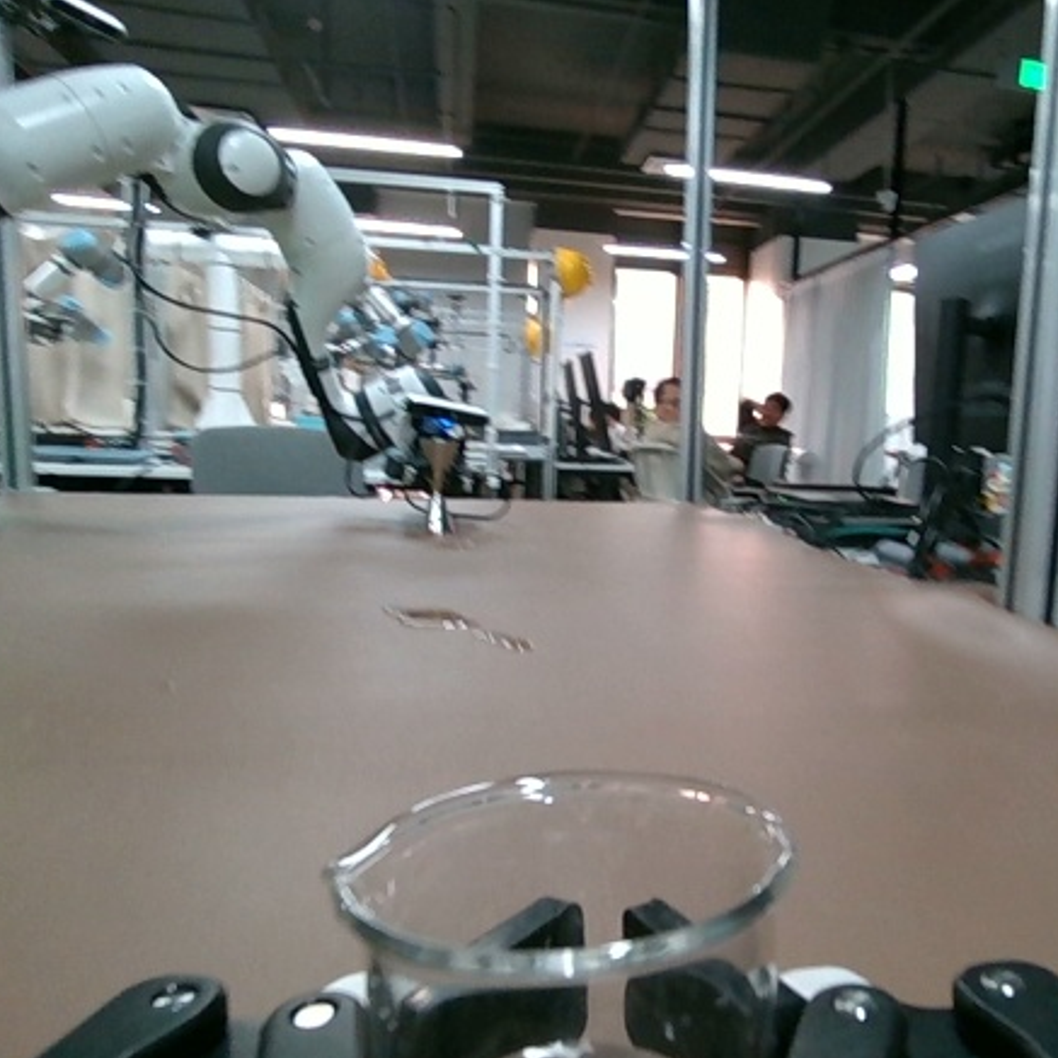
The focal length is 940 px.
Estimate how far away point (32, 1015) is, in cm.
20.9
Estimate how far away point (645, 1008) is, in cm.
10.2
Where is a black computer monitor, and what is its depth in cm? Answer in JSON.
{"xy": [969, 262], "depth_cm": 126.3}
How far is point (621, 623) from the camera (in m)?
0.66
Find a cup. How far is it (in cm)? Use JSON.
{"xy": [555, 909], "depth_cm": 13.6}
